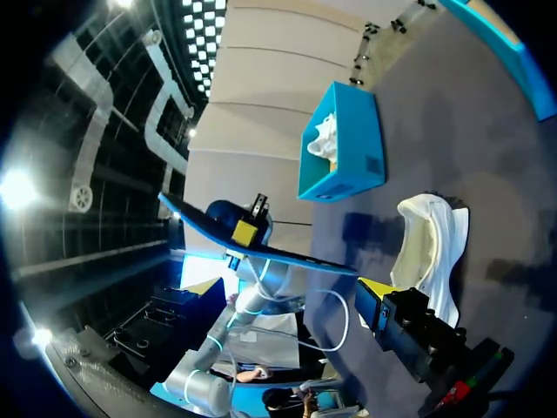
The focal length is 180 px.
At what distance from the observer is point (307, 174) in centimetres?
75.9

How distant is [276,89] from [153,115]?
12.625 feet

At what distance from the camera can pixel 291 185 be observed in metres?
1.916

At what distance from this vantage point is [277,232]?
6.514ft

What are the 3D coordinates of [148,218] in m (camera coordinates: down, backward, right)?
(0.116, -4.152, -4.147)

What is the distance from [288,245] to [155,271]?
502.7 cm

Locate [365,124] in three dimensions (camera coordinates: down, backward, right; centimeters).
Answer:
(-24.1, -42.0, 19.8)

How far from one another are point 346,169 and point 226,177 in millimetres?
1637

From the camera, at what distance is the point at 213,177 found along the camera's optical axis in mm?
1775

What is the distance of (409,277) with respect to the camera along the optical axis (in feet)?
0.765

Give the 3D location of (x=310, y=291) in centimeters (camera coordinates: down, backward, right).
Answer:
(39.9, -88.9, 9.9)

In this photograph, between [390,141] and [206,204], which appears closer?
[390,141]

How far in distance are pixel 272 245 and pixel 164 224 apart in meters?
4.837

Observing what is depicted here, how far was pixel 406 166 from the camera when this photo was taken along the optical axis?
33.9 centimetres

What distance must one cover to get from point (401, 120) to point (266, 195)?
1637 mm

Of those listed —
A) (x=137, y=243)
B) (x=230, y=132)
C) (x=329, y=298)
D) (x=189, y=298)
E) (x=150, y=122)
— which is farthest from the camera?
(x=137, y=243)

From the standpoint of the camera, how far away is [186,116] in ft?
14.932

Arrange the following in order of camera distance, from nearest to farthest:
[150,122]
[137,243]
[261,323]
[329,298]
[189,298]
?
[189,298] → [329,298] → [261,323] → [150,122] → [137,243]

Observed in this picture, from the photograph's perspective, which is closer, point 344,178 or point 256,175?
point 344,178

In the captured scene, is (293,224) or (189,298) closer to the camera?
(189,298)

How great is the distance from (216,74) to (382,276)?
2.546 meters

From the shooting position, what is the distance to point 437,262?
0.556ft

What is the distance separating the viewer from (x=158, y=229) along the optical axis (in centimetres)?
464.9
